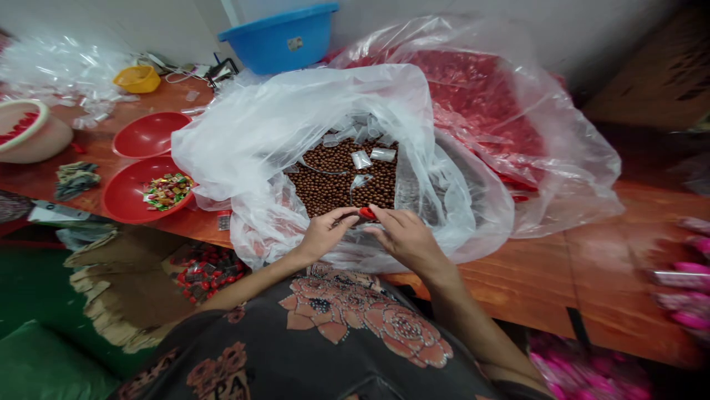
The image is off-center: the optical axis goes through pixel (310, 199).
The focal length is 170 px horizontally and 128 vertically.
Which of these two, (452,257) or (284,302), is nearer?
(284,302)

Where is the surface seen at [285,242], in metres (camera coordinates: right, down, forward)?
(-0.055, 0.123, 0.378)

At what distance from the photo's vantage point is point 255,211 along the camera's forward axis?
1.228ft

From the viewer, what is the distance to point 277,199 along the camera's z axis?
1.335 feet

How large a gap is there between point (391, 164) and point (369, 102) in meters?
0.185

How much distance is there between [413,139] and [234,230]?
434 mm

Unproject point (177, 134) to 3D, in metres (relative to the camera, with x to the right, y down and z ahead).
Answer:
(-0.242, -0.156, 0.315)

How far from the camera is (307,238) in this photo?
285 mm

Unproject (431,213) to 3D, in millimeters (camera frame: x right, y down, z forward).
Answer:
(235, 34, 338)

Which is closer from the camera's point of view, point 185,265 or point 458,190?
point 458,190

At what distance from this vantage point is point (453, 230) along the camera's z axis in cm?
31.7

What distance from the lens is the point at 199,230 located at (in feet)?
1.553

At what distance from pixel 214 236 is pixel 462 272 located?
596 mm

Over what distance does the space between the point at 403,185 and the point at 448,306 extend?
0.918ft

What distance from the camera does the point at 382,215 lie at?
267mm

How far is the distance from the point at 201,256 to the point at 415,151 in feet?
3.120

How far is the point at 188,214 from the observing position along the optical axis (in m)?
0.489

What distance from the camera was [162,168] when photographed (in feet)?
1.629

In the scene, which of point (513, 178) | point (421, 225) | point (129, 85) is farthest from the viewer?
point (129, 85)

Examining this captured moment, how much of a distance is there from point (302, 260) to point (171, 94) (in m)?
1.020

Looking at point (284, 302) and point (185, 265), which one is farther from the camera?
point (185, 265)

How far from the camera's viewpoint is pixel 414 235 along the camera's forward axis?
24.1cm

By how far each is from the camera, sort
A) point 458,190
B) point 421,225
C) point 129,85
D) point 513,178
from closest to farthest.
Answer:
point 421,225
point 458,190
point 513,178
point 129,85
